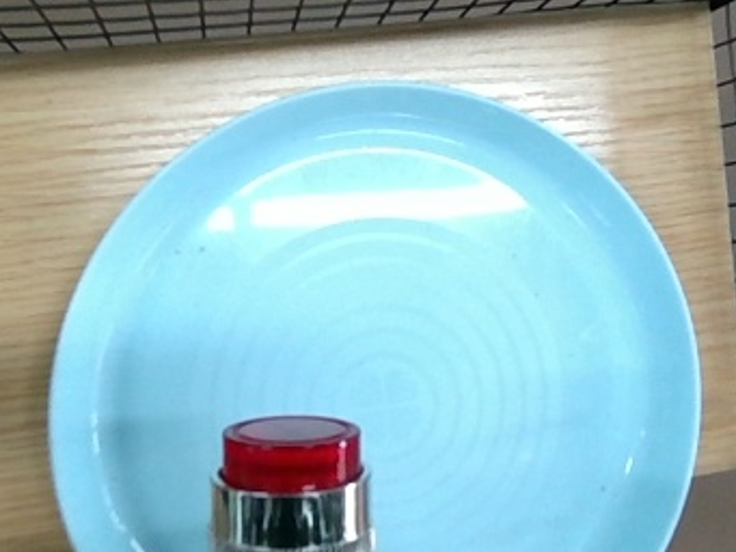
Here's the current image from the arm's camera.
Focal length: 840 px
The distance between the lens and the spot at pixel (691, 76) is 28.3cm.
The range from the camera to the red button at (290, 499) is 11.9cm.
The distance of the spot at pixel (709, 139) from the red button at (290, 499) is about 22.2cm.
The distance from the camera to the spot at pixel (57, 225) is 24.1cm.
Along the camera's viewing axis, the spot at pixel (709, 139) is 28.4cm out.
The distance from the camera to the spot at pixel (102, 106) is 24.3cm.
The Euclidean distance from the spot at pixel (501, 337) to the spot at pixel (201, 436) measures 9.5cm.
